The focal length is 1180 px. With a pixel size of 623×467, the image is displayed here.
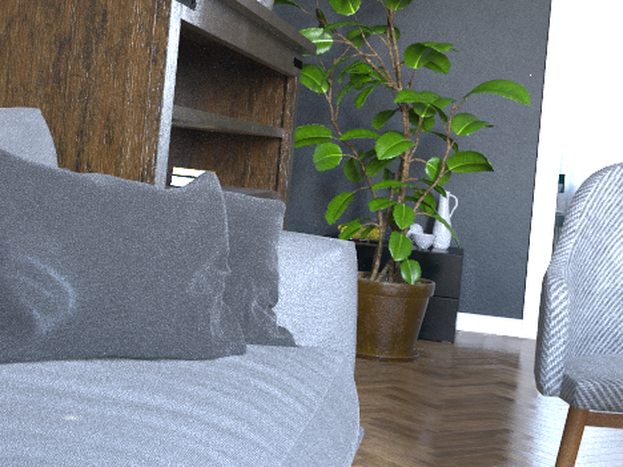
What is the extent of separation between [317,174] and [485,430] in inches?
95.7

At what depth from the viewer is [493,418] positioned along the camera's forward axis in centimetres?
371

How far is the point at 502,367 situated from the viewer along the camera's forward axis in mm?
4686

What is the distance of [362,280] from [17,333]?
292 cm

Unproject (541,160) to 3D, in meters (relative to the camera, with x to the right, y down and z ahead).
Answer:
(1.07, -0.34, 5.56)

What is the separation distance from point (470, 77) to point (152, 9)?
3.27 m

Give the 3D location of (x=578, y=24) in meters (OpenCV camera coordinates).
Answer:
(2.25, -1.77, 9.96)

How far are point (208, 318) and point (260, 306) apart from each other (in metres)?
0.28

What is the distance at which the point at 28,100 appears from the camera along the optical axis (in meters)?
2.61

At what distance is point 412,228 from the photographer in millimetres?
5422

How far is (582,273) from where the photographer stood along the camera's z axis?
7.93 feet

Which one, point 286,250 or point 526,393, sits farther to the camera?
point 526,393

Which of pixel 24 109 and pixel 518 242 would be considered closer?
pixel 24 109

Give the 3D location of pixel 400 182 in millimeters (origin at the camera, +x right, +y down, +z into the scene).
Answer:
(331, -191, 4441)

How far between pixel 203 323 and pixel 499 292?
396 centimetres

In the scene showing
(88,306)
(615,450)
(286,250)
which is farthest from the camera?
(615,450)

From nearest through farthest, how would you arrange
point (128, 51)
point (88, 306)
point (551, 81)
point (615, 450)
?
point (88, 306) → point (128, 51) → point (615, 450) → point (551, 81)

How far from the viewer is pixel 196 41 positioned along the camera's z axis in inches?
168

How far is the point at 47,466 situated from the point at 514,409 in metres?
2.87

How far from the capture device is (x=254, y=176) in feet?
14.4

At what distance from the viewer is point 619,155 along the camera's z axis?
32.6 feet

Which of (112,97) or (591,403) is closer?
(591,403)

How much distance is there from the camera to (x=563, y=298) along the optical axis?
7.21 feet
